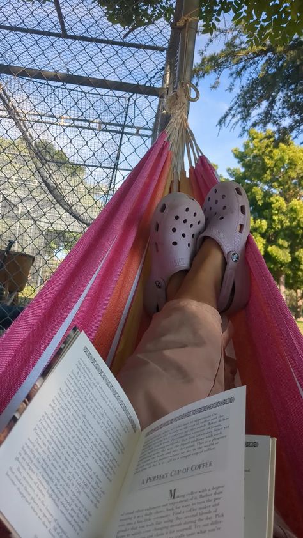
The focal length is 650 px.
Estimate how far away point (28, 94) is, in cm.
176.6
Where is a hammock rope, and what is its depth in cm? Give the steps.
Position in the image: (181, 130)
Opposite edges: (177, 190), (182, 80)
Size in the image = √((182 - 177)² + (190 - 80)²) = 110 px
Actual size ≈ 24.5 cm
Depth = focal length × actual size / size in the image = 650 × 24.5 / 110 = 144.8 cm
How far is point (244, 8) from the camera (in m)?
1.624
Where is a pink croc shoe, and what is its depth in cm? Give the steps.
Position in the image: (230, 240)
Opposite edges: (224, 181), (235, 312)
Size in the image = √((235 - 224)² + (312 - 181)²) = 131 px
Actual size ≈ 25.7 cm
Depth = focal length × actual size / size in the image = 650 × 25.7 / 131 = 127.5 cm
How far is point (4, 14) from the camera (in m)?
1.732
